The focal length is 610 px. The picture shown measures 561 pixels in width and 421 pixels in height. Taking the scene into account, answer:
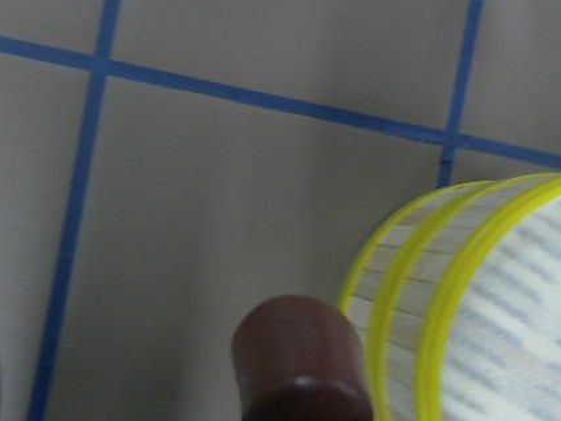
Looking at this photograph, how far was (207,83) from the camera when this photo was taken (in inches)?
15.54

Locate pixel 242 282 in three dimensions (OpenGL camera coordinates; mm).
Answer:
(-25, -47, -401)

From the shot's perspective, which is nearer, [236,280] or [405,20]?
[236,280]

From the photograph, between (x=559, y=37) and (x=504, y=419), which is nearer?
(x=504, y=419)

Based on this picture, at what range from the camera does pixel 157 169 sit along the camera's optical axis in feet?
1.268

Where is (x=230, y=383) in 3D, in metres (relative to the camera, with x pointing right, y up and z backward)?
(-0.033, -0.112, -0.400)

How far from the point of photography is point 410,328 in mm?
325

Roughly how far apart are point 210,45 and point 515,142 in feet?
0.762

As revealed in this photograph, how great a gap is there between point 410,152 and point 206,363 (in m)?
0.200

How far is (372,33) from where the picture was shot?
0.424 meters

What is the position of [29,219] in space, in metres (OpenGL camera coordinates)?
(-0.152, -0.006, -0.367)

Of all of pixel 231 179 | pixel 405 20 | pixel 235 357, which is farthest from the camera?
pixel 405 20

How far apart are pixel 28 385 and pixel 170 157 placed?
0.536 ft

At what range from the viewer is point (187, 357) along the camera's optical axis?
39.2 centimetres

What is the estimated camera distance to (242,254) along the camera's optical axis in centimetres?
40.1

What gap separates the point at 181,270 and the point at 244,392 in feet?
0.879

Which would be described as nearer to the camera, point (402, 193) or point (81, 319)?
point (81, 319)

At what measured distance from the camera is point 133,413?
15.10 inches

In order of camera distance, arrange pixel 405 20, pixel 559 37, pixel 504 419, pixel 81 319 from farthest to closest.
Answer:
pixel 559 37 > pixel 405 20 > pixel 81 319 > pixel 504 419

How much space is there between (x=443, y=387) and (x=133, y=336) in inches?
7.36

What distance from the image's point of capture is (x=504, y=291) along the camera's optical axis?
35.0 cm

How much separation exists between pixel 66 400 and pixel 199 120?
7.57 inches

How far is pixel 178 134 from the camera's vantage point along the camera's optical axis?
390 mm
